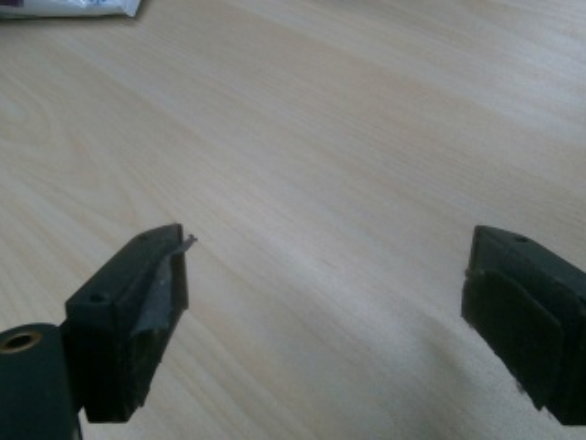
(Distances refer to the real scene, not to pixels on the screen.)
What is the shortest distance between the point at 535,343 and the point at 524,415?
51mm

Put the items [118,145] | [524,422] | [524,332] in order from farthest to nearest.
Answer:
[118,145]
[524,422]
[524,332]

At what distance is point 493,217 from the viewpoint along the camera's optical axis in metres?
0.141

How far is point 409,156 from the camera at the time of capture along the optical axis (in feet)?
0.524

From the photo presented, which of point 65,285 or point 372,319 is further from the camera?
point 65,285

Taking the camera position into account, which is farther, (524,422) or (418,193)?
(418,193)

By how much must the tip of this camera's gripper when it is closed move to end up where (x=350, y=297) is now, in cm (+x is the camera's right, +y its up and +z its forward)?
(1.2, -2.0, 2.1)

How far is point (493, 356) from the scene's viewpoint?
0.389ft

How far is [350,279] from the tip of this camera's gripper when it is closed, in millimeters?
31

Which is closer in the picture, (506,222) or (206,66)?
(506,222)

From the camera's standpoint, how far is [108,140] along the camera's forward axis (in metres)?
0.191

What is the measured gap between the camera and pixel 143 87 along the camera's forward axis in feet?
0.679

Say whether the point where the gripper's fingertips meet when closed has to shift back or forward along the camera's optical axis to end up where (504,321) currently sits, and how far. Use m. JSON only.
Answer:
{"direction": "back", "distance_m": 0.029}

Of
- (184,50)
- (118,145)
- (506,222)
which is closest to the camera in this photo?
(506,222)

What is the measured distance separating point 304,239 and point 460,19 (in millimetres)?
140

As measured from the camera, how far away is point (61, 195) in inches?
6.96

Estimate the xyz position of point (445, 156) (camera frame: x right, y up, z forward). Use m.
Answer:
(0.060, 0.025, 0.157)

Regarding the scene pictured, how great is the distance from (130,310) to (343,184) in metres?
0.108

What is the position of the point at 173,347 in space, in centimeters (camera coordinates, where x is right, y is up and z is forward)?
(-4.1, -4.3, 13.4)

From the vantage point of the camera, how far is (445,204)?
5.75 inches

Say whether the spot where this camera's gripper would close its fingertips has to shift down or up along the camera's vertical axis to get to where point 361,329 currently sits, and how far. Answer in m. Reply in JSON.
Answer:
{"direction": "down", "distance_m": 0.029}

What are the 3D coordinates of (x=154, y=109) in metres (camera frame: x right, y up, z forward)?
(-0.069, 0.055, 0.197)

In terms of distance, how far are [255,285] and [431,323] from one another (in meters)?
0.060

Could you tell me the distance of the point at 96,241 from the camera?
0.161m

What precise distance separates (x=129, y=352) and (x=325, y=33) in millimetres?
190

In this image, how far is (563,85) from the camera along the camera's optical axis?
166mm

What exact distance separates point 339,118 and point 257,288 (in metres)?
0.084
